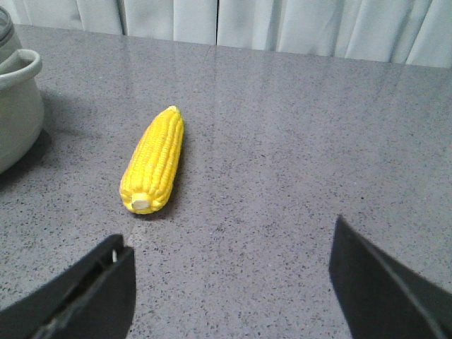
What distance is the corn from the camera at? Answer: 0.328 metres or so.
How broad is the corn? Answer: roughly 0.047 metres
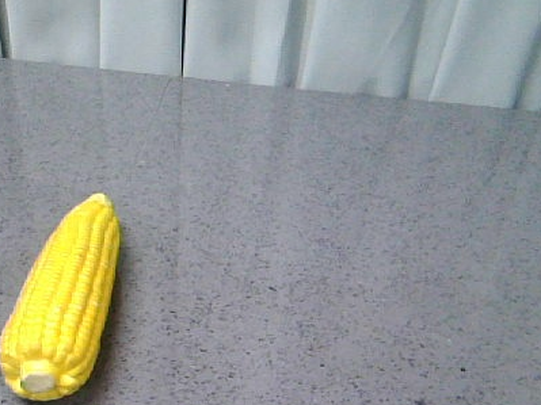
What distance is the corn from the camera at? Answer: 0.328 metres or so.
